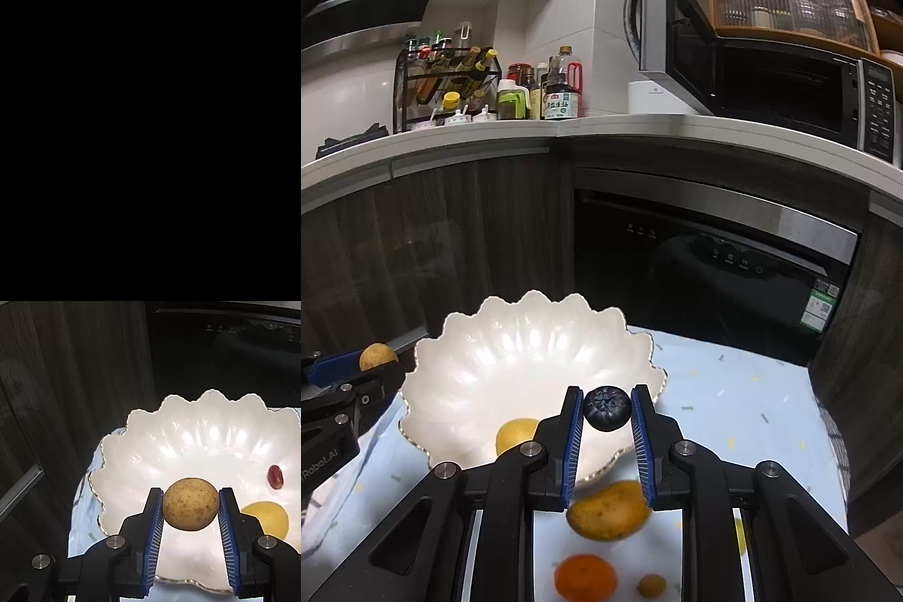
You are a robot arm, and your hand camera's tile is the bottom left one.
the scalloped white bowl at pixel (213, 439) distance from lens - 36 centimeters
greater camera distance (the spot at (231, 432), the round speckled tan fruit at pixel (190, 503)) - the spot at (231, 432)
real distance the spot at (268, 343) to the scalloped white bowl at pixel (213, 439) - 29 centimeters
